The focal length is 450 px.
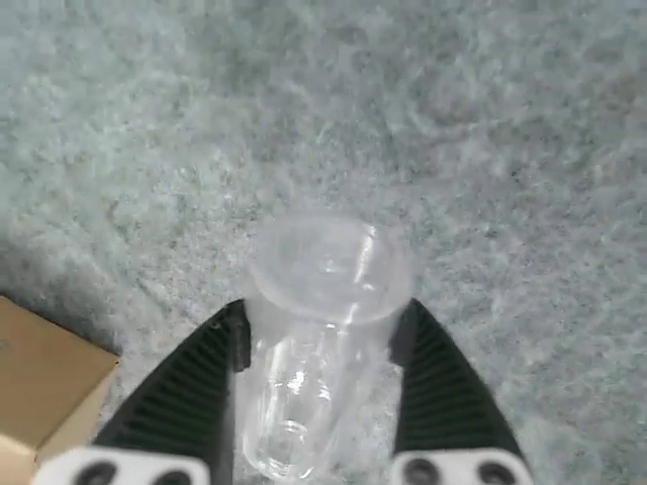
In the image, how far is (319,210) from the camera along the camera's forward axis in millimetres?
165

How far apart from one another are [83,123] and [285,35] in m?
0.078

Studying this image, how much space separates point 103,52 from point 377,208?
0.106m

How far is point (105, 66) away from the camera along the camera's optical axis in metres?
0.153

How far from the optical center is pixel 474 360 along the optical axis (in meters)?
0.177

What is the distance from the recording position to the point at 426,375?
0.104 metres

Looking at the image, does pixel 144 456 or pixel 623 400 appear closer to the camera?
pixel 144 456

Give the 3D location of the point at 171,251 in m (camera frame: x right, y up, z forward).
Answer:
(-0.063, -0.003, 0.176)

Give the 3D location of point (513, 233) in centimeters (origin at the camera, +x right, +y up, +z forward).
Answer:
(6.4, 0.3, 16.2)

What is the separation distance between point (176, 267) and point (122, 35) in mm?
83

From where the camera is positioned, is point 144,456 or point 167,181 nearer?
point 144,456

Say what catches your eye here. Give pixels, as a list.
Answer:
- clear bottle [325,266]

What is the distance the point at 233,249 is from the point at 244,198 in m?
0.022

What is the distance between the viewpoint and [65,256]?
0.585 feet

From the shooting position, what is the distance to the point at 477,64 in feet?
0.476

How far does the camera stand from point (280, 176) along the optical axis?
15.9cm

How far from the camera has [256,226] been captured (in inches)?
6.61
